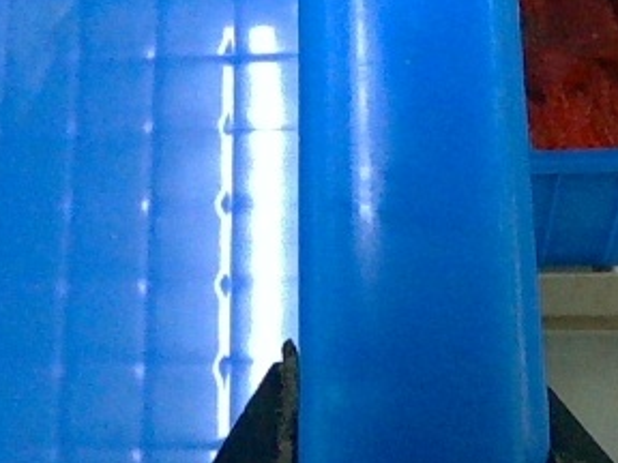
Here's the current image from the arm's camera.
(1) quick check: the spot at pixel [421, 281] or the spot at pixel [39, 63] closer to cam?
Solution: spot at pixel [421, 281]
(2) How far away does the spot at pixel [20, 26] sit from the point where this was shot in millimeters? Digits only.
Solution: 245
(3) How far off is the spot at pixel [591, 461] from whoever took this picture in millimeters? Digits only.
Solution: 79
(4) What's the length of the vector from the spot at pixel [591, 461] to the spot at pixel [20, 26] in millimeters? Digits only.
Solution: 215
